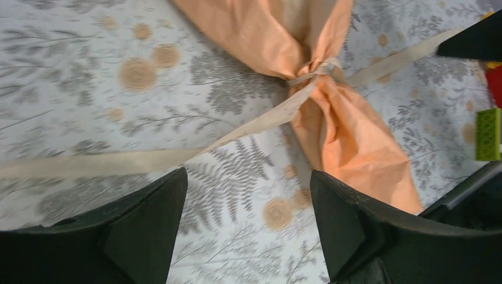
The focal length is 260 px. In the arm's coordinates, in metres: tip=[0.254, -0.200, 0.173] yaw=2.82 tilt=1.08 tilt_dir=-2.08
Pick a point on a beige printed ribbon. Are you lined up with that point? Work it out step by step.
Beige printed ribbon: at (141, 162)
Going straight down, the gripper lands at: (205, 183)
Offset right in the image ≈ -0.071 m
Offset up in the image ≈ 0.023 m
Image right, in the arm's axes = (cos(yaw), sin(yaw)) = (cos(2.82), sin(2.82)) = (-0.949, 0.316)
Image up, in the arm's axes = (-sin(yaw), cos(yaw)) = (-0.316, -0.949)
Move = offset right × image right + offset up × image up = -0.071 × (-0.949, 0.316) + 0.023 × (-0.316, -0.949) = (0.060, -0.044) m
Target = tip + move = (0.254, -0.200) + (0.060, -0.044) = (0.314, -0.244) m
Length of the move = √(0.060² + (-0.044)²) = 0.074 m
Lined up (within 0.02 m)? 0.074 ≥ 0.02, so no
